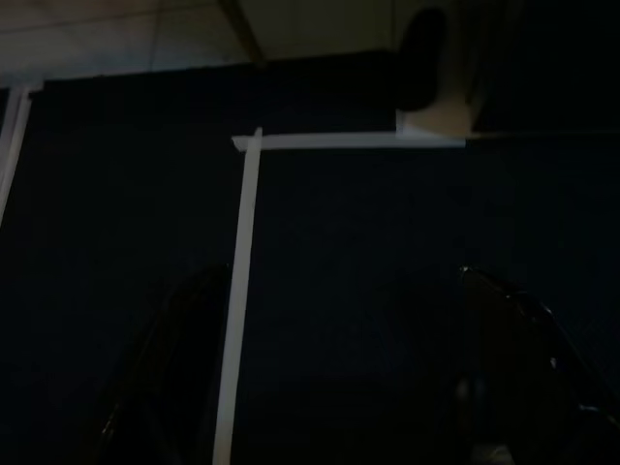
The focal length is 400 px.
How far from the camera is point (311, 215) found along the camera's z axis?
49.8cm

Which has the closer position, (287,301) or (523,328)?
(523,328)

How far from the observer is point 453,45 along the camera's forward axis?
1.672ft

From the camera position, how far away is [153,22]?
631 mm

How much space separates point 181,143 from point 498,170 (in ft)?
1.380

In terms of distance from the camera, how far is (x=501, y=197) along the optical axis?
458 millimetres

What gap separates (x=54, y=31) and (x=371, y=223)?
0.648 m

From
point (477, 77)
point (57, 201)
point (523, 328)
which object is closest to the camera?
point (523, 328)

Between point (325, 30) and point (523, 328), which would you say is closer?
point (523, 328)

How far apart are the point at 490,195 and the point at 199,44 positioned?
0.474m

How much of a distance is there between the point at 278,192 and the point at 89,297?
0.297m

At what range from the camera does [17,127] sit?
632 millimetres

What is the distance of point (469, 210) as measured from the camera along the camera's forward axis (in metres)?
0.462

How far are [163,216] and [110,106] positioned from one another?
0.214m

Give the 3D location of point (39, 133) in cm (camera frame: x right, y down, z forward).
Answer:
(-43.6, -15.8, 61.9)

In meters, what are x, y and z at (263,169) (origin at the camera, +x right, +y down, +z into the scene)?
(-0.067, -0.085, 0.523)

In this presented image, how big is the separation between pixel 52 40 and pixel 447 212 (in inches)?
27.92

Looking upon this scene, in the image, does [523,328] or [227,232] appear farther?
[227,232]

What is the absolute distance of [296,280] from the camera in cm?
48.6

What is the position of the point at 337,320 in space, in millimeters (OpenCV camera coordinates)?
(28, 103, 468)

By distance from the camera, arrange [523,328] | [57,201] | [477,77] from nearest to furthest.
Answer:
1. [523,328]
2. [477,77]
3. [57,201]

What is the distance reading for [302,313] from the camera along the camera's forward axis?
1.565ft

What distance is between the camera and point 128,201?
0.555m
